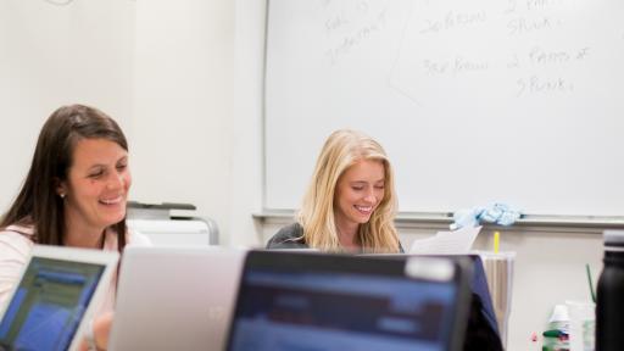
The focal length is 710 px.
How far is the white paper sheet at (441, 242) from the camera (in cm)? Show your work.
Opposite edges: (411, 245), (475, 239)
Physical size ≈ 11.5 cm
Apparent size = √((475 − 411)² + (245 − 239)²) = 64 px
Depth = focal length × physical size ÷ apparent size = 710 × 11.5 ÷ 64 = 127.6 cm
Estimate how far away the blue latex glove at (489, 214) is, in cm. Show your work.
Opposite edges: (453, 217), (521, 213)
Physical size ≈ 22.9 cm
Apparent size = √((521 − 453)² + (217 − 213)²) = 68 px
Depth = focal length × physical size ÷ apparent size = 710 × 22.9 ÷ 68 = 239.1 cm
